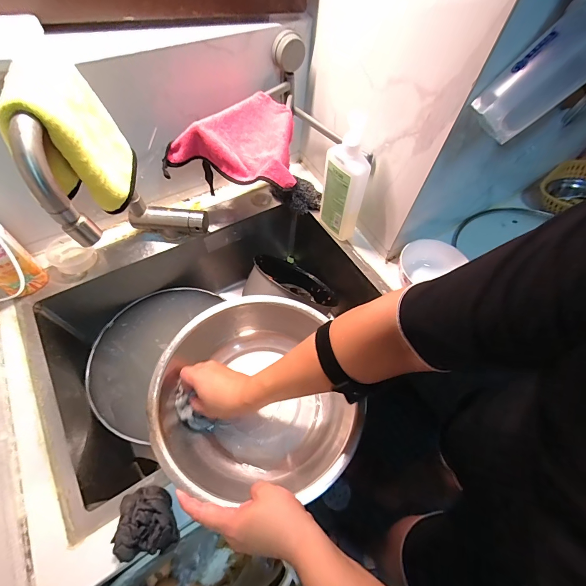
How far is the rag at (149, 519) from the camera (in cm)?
38.4
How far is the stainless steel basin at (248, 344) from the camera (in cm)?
46.1
